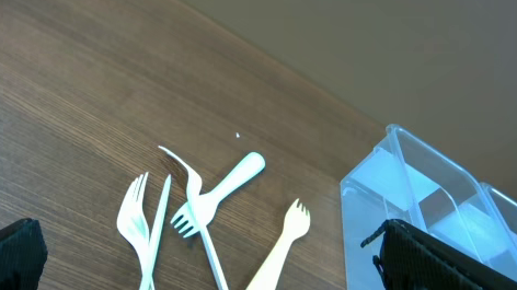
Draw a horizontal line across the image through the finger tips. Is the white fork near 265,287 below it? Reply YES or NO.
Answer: YES
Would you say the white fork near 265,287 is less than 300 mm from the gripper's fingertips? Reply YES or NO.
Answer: YES
